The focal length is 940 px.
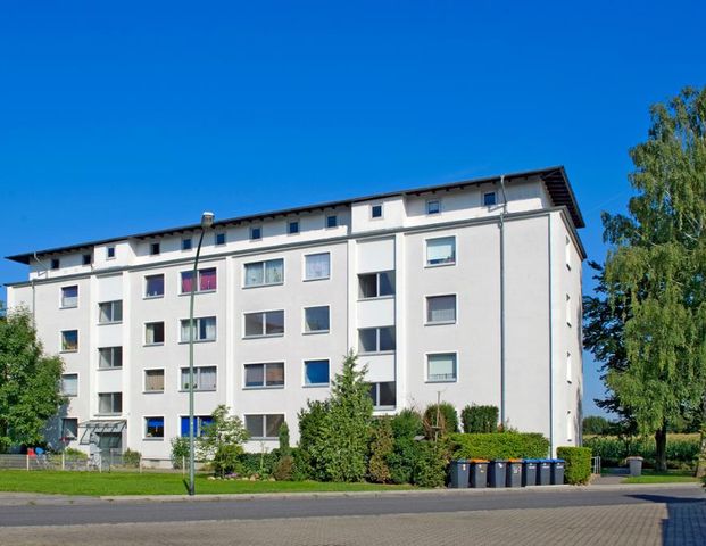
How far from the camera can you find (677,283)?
1619 inches

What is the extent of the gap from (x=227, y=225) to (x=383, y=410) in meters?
14.0

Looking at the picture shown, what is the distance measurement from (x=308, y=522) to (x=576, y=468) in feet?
64.6

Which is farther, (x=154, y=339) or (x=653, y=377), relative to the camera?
(x=154, y=339)

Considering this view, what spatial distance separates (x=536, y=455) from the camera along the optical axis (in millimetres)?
36906

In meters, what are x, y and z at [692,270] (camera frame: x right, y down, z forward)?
(14.84, -0.12, 40.81)

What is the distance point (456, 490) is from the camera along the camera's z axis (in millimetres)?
32312

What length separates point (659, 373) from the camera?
134 ft

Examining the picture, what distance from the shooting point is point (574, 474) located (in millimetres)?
35906

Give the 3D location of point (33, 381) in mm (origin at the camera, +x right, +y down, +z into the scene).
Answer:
(-17007, 5780, 49781)

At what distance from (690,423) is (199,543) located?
37.3 m

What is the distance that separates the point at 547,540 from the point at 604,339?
40197 millimetres

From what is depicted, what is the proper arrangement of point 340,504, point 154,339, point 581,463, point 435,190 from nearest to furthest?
point 340,504, point 581,463, point 435,190, point 154,339

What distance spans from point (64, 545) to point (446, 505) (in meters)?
12.7

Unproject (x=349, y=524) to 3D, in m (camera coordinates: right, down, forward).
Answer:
(-0.07, 4.94, 18.33)

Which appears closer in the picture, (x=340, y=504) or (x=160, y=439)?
(x=340, y=504)

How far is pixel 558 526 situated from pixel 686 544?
349cm

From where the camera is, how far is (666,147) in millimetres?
42250

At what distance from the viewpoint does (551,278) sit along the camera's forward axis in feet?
129

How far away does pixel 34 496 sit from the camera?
26609mm

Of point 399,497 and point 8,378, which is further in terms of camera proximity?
point 8,378

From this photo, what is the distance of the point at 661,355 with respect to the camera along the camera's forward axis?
39594 mm

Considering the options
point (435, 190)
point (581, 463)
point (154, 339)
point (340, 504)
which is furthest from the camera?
point (154, 339)
